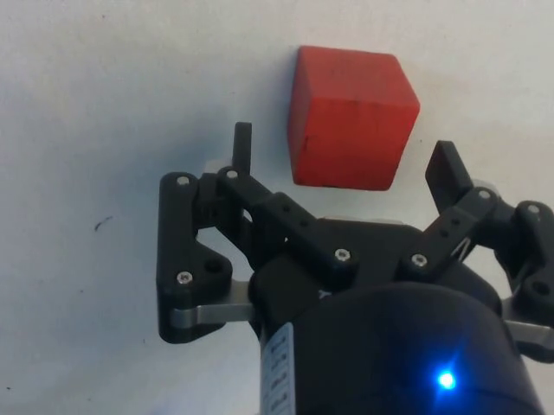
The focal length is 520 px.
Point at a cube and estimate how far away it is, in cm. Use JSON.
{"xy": [351, 116], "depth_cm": 22.8}
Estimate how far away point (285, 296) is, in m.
0.135
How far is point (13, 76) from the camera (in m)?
0.259
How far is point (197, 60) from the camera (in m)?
0.260
